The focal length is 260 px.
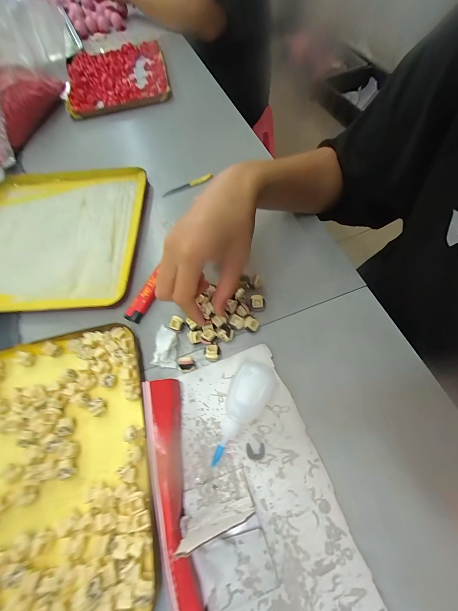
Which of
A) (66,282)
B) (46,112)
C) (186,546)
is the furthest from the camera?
(46,112)

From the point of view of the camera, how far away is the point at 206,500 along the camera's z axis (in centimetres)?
20.7

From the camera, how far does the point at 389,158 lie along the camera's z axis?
25.5 cm

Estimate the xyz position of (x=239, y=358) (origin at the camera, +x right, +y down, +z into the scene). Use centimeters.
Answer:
(1.1, 5.4, 26.2)

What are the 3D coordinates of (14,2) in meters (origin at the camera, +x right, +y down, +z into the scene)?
(-0.368, -0.520, 0.439)

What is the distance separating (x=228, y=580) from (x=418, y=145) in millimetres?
384

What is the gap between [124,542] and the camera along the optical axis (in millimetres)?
196

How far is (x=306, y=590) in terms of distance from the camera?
0.182 m

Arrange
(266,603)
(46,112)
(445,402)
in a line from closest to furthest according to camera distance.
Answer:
(266,603)
(445,402)
(46,112)

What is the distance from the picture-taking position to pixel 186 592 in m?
0.174

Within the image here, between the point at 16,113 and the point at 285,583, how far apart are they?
720 millimetres

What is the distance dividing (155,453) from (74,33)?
3.021 feet

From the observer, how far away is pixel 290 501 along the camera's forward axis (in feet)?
0.677

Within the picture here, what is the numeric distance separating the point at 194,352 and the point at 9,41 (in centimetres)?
61.3

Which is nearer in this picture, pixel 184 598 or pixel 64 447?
pixel 184 598

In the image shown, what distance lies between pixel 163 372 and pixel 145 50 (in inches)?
29.04

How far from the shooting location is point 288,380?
249 mm

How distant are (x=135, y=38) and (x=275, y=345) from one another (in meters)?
0.895

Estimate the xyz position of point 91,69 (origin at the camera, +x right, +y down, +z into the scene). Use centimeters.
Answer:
(-29.7, -50.9, 55.0)

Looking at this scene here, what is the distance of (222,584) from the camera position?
18.3cm

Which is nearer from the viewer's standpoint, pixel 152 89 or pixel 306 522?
pixel 306 522

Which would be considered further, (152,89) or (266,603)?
(152,89)

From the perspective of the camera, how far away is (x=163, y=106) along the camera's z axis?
1.666 ft
